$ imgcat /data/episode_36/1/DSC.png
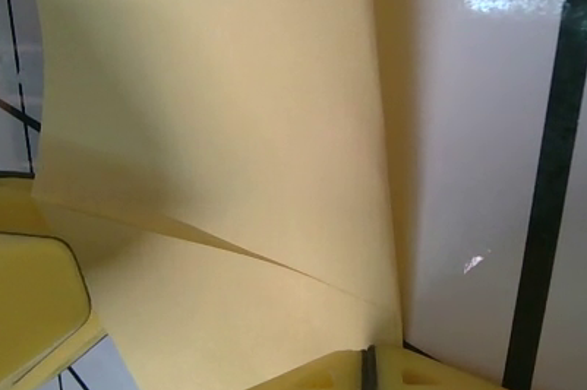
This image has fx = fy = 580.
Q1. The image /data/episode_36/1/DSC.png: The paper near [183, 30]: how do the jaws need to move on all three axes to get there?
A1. Left by 1.4 inches, then up by 1.9 inches, then forward by 1.5 inches.

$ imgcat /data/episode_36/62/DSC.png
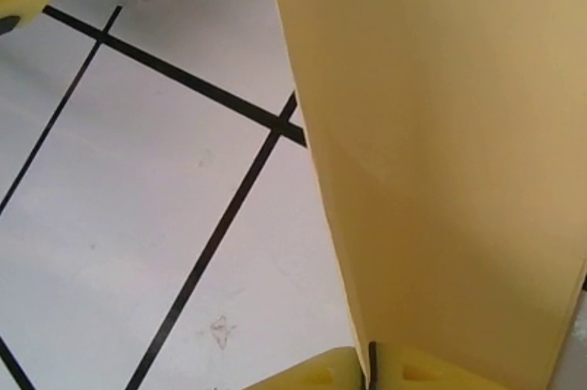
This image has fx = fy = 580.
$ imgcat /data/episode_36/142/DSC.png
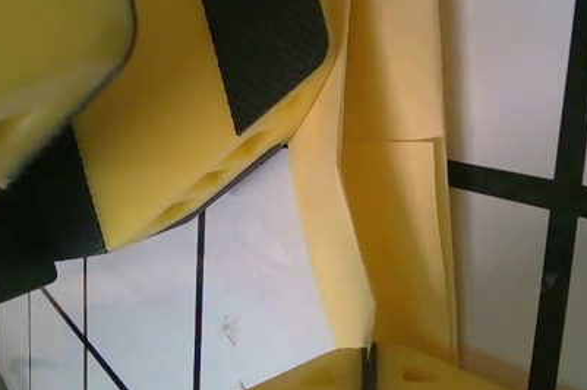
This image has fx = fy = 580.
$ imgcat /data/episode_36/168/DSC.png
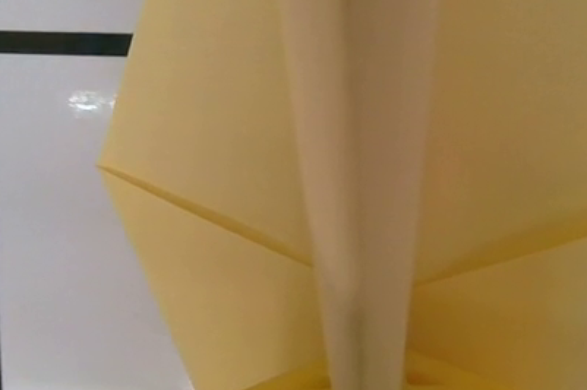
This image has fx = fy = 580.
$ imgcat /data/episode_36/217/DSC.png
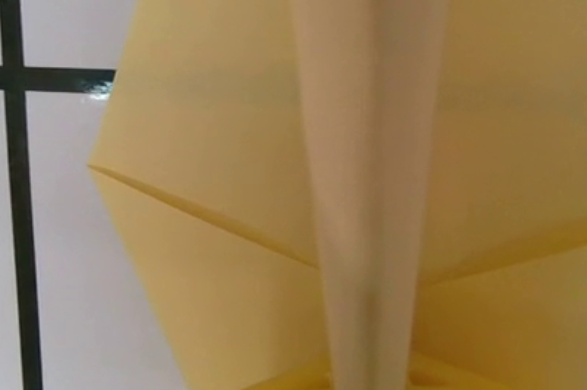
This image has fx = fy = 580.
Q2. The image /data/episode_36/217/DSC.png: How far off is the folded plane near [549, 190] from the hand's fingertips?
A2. 1.6 inches.

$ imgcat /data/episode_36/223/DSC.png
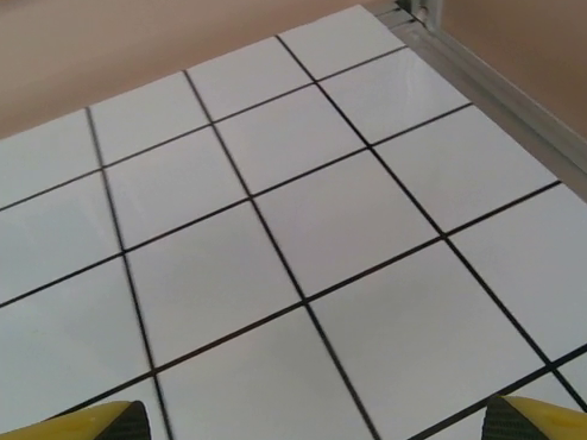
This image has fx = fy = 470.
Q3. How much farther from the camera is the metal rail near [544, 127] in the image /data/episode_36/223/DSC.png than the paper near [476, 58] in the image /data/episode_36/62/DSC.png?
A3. 9.0 inches.

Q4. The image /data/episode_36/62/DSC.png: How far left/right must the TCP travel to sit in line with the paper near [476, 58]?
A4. Right by 0.9 inches.

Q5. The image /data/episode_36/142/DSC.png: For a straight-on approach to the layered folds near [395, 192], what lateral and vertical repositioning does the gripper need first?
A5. Right by 0.2 inches, then up by 1.1 inches.

